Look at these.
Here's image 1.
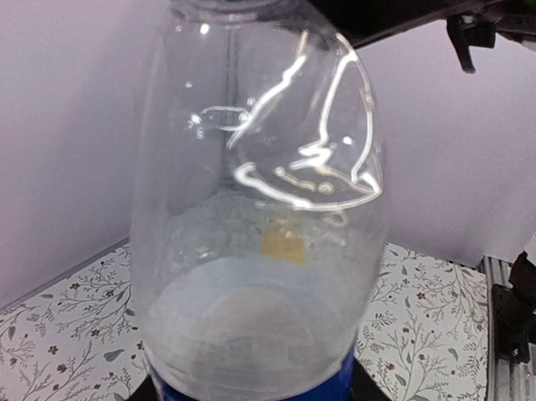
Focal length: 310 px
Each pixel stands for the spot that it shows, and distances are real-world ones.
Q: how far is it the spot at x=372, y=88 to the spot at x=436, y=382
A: Straight line: 22.3 inches.
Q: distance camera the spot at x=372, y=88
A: I'd say 24.2 inches.
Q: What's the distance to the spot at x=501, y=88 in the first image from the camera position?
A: Approximately 18.8 inches.
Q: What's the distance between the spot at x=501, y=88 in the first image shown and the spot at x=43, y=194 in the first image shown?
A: It's about 35.0 inches.
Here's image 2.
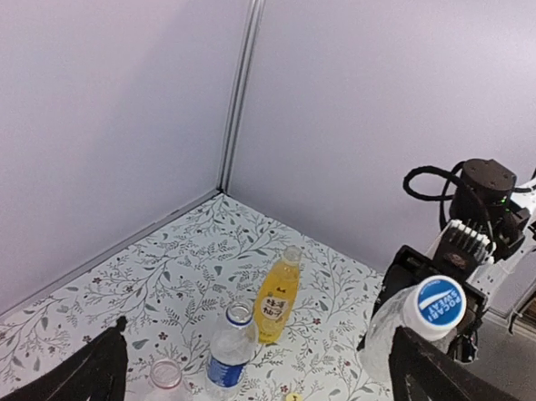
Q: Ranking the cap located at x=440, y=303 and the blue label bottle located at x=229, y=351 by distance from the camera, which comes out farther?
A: The blue label bottle, it's more distant.
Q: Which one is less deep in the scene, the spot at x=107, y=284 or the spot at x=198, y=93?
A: Looks like the spot at x=107, y=284.
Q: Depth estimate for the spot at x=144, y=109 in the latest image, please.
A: Looks like 23.6 inches.
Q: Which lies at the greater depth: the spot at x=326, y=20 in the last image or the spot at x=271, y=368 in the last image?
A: The spot at x=326, y=20 in the last image is more distant.
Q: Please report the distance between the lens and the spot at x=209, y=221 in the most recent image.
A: Depth: 33.0 inches.
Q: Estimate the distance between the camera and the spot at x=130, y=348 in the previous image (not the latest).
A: Around 15.0 inches.
